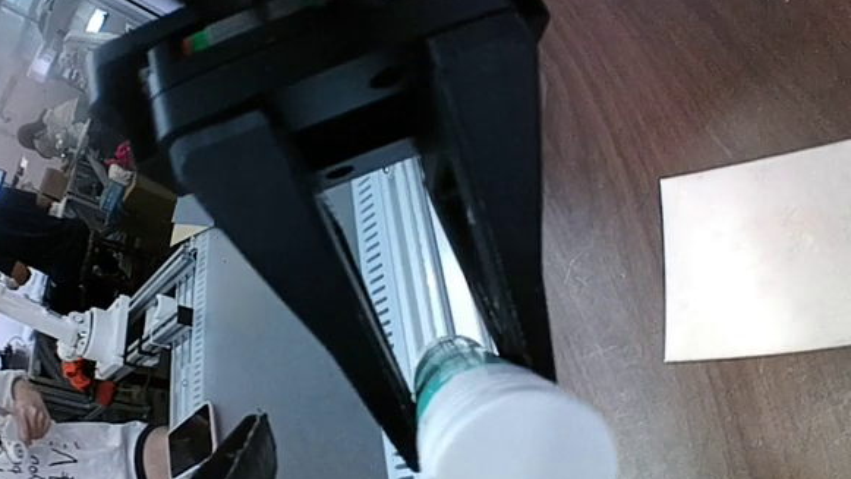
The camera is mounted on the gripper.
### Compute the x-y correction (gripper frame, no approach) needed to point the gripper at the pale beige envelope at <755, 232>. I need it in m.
0.205 m to the right, 0.032 m down

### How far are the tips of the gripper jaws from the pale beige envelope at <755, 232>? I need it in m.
approx 0.247 m

